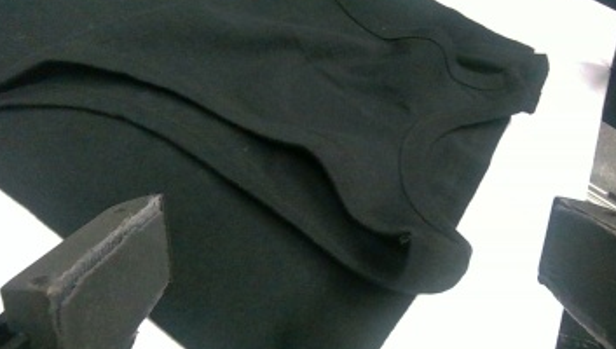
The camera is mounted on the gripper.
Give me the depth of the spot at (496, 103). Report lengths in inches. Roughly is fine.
The depth is 11 inches.
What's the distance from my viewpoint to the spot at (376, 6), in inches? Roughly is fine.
Depth: 13 inches.
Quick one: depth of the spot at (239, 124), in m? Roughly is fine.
The spot at (239, 124) sits about 0.21 meters away.
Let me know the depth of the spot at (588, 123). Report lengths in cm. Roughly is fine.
I'd estimate 30 centimeters.
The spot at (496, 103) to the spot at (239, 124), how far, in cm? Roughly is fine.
I get 20 centimeters.
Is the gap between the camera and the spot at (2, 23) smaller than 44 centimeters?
yes
